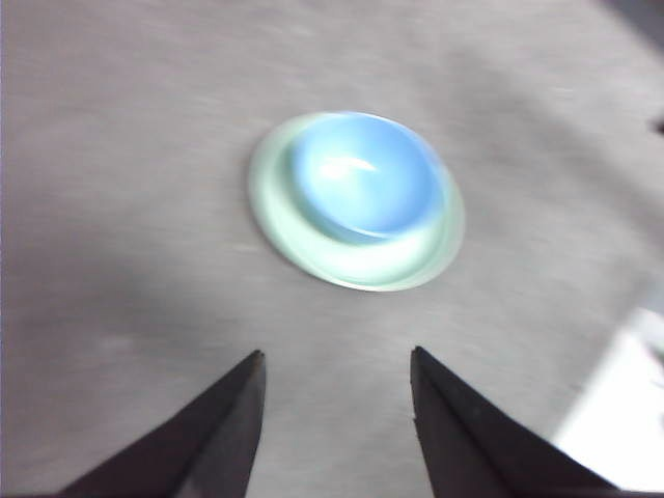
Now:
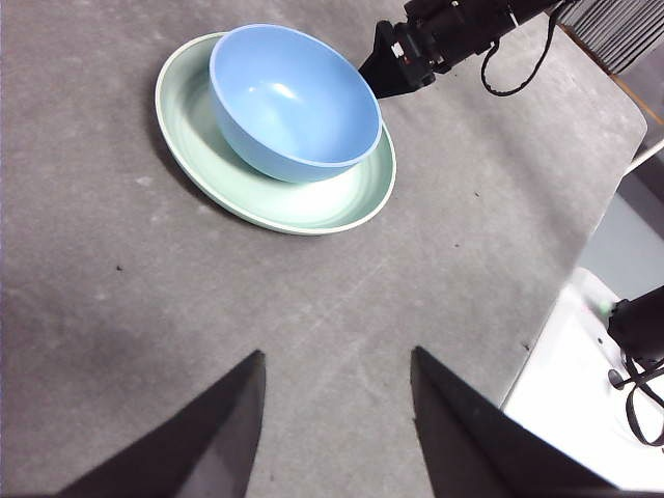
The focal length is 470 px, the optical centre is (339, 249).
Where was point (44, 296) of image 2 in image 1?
[180, 344]
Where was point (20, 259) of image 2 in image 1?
[164, 316]
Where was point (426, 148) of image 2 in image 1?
[489, 198]
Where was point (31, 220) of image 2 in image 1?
[171, 285]
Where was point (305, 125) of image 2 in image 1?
[376, 189]
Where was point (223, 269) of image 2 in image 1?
[307, 319]
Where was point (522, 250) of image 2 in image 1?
[581, 294]
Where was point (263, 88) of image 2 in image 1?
[340, 161]
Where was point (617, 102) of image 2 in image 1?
out of view
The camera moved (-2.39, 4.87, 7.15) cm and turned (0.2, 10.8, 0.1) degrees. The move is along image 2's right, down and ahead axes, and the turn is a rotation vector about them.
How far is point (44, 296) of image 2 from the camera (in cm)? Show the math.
Match in image 1: (180, 344)
Lens distortion: small
Without the rotation = (180, 344) rotated by (-0.2, -10.8, -0.1) degrees = (73, 355)
Shift in y = 355 - 296 = 59 px
Pixels from centre = 355 - 249 = 106 px
Depth = (focal length * move down - pixels from centre * move ahead) / shift = (470 * 4.87 - 106 * 7.15) / 59 = (2288.9 - 757.9) / 59 = 1531 / 59 = 25.9 cm
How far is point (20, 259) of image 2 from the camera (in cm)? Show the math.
Match in image 1: (164, 316)
Lens distortion: small
Without the rotation = (164, 316) rotated by (-0.2, -10.8, -0.1) degrees = (54, 325)
Shift in y = 325 - 259 = 66 px
Pixels from centre = 325 - 249 = 76 px
Depth = (focal length * move down - pixels from centre * move ahead) / shift = (470 * 4.87 - 76 * 7.15) / 66 = (2288.9 - 543.4) / 66 = 1745.5 / 66 = 26.4 cm
